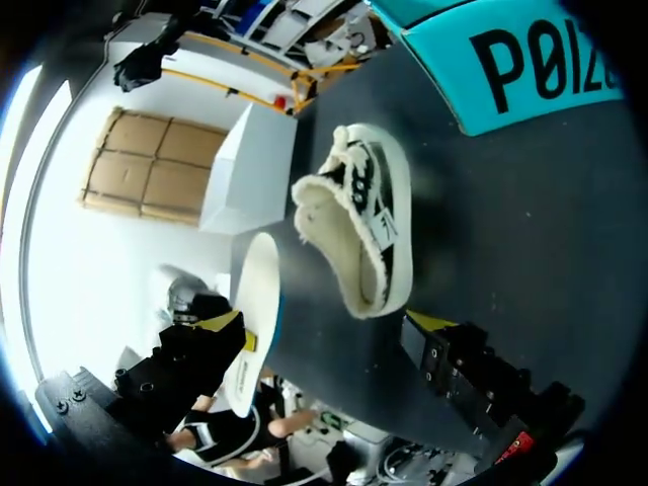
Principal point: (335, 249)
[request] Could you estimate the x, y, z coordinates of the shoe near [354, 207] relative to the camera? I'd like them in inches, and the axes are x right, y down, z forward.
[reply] 1.1, -1.1, 7.3
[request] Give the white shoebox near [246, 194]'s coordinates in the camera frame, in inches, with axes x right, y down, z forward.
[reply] -6.4, -3.7, 16.7
